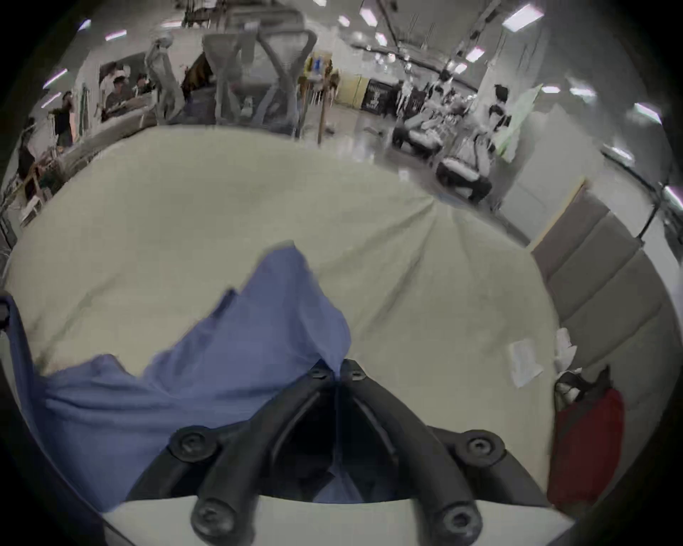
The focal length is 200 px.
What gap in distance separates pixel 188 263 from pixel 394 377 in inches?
11.56

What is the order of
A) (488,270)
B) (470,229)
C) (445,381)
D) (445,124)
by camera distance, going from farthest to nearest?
(445,124)
(470,229)
(488,270)
(445,381)

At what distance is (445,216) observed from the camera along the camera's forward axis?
18.68 inches

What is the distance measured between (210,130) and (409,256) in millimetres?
873

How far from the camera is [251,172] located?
387mm

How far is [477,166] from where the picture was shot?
193.2cm

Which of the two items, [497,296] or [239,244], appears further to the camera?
[497,296]

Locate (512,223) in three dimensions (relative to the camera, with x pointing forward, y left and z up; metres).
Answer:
(1.992, -2.245, 0.657)

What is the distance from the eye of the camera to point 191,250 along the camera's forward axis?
23.3 cm

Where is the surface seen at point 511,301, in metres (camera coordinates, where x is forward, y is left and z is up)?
(0.335, -0.366, -0.060)

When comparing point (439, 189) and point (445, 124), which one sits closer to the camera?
point (439, 189)

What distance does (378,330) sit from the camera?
0.767ft

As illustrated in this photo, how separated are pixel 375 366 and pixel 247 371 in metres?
0.133

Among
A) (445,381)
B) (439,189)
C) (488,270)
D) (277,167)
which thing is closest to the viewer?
(445,381)

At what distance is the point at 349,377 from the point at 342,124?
13.307 feet

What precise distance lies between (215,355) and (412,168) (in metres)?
2.736

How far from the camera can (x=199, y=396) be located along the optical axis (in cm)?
12.6

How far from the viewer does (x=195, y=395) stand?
0.125m

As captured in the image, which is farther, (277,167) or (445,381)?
(277,167)

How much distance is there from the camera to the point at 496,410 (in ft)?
0.614

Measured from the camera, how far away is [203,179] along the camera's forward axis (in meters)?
0.340

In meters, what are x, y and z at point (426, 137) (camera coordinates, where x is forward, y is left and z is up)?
(2.525, -1.329, 2.132)

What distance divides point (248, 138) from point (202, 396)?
0.714 metres
